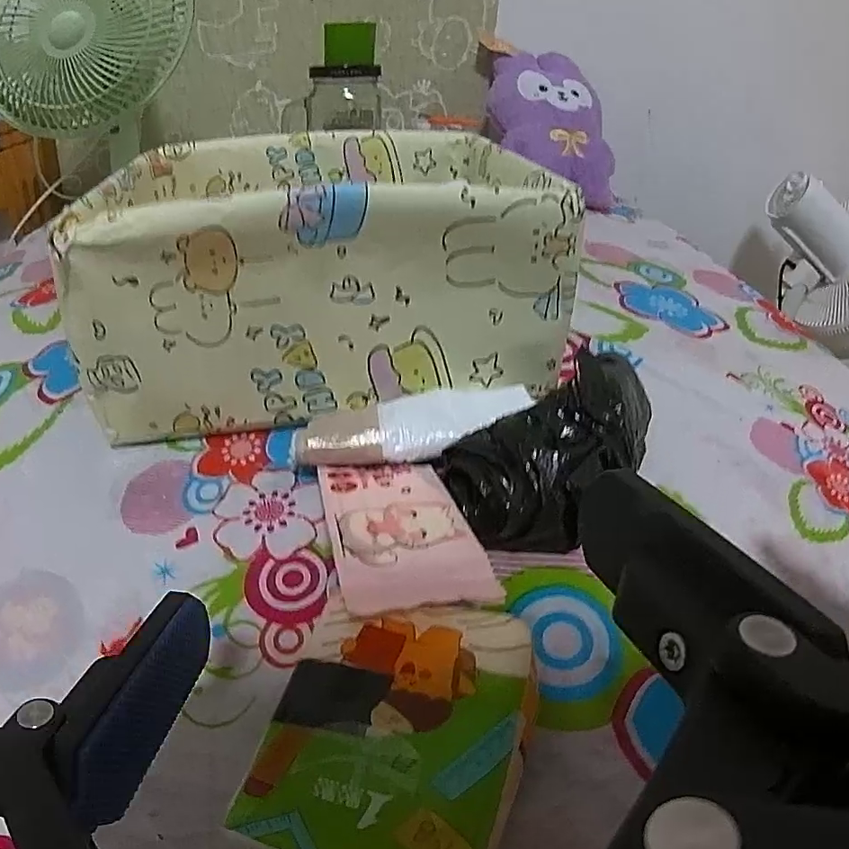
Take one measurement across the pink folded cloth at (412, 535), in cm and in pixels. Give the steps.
True size ≈ 3.8 cm
Endpoints: (332, 543), (470, 530)
Size in pixels = √((470 − 332)² + (543 − 530)²) = 139 px
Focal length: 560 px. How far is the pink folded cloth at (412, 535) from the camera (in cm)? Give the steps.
Distance = focal length × true size ÷ size in pixels = 560 × 3.8 ÷ 139 = 15.3 cm
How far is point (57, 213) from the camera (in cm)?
54.3
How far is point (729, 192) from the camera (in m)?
0.723
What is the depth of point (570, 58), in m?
0.576
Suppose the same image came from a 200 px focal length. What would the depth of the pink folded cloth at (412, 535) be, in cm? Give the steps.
Distance = focal length × true size ÷ size in pixels = 200 × 3.8 ÷ 139 = 5.5 cm
